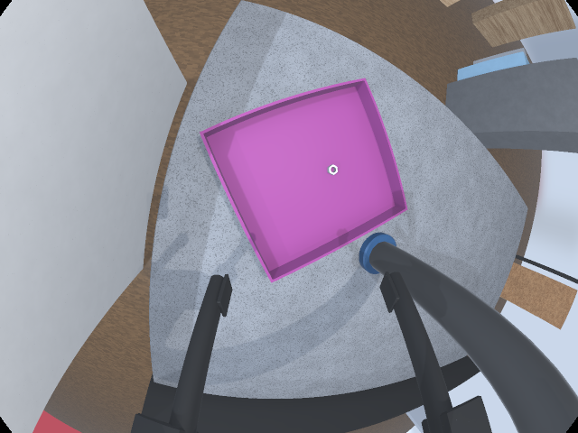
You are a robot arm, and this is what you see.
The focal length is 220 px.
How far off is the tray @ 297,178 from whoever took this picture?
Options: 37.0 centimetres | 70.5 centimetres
37.0 centimetres
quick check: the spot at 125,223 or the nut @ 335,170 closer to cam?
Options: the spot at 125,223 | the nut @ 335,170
the nut @ 335,170
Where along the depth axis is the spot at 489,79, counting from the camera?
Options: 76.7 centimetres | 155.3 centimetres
76.7 centimetres
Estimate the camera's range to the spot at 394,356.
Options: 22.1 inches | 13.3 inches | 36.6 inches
22.1 inches
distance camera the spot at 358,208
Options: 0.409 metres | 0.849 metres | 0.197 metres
0.409 metres
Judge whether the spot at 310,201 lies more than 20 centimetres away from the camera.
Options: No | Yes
Yes
